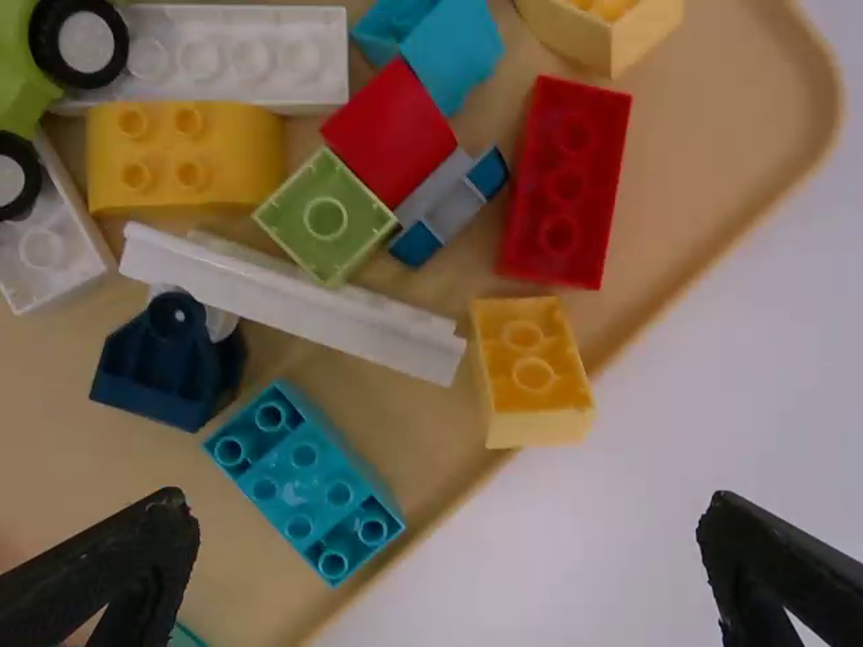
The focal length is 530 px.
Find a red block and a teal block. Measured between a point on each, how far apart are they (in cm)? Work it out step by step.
Red block: at (567, 182), depth ≈ 17.0 cm
Teal block: at (304, 483), depth ≈ 16.7 cm
Gap in the image plane ≈ 12.8 cm
Depth gap = 17.0 - 16.7 = 0.3 cm
Total distance = sqrt(gap in the image plane^2 + depth gap^2) = sqrt(12.8^2 + 0.3^2) = 12.8 cm
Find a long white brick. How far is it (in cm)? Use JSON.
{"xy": [228, 58], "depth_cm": 16.7}
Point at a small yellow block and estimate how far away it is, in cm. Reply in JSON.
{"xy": [531, 375], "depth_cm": 16.4}
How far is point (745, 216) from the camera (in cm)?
19.6
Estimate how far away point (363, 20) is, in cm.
17.0
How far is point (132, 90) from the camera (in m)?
0.165
